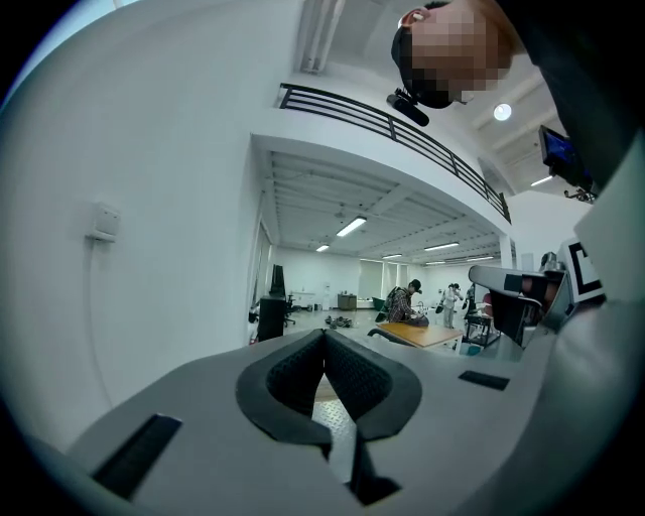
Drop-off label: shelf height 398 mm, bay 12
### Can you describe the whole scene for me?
A wide, curved view looks over a pale gripper base with two dark textured fingers into a white-walled hall. A person in a cap and patterned top is by a wooden-topped table, with other people and equipment farther back under strip lights. A black railing runs along an upper level, and someone with a blurred face leans in at the top right.

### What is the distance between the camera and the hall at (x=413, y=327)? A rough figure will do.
2.2 m

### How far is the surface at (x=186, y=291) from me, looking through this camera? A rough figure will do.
0.6 m

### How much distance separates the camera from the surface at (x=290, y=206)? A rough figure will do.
3.0 m

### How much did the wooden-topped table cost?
The photo can't tell me its price.

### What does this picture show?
It is a fisheye view past a dark gripper into a bright white room with people, tables and equipment, with a railed upper level above.

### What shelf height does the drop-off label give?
398 mm

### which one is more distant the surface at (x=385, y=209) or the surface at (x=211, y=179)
The surface at (x=385, y=209)

